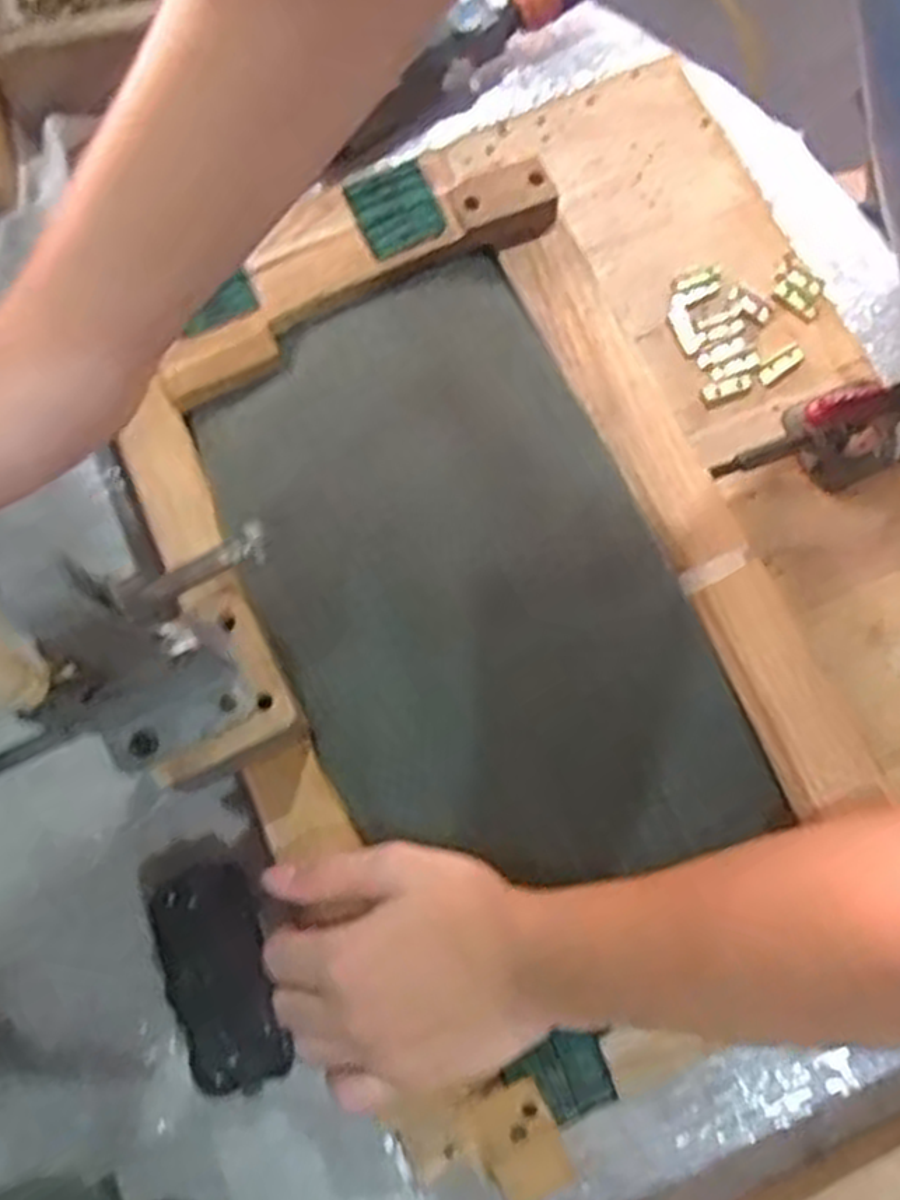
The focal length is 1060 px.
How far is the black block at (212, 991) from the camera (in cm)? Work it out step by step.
Opposite edges: (195, 862), (249, 1094)
Actual size ≈ 12.3 cm
Size in pixels = sqrt((249 - 195)^2 + (1094 - 862)^2) = 238 px
Distance from the camera = focal length * actual size / size in pixels = 1060 * 12.3 / 238 = 54.8 cm
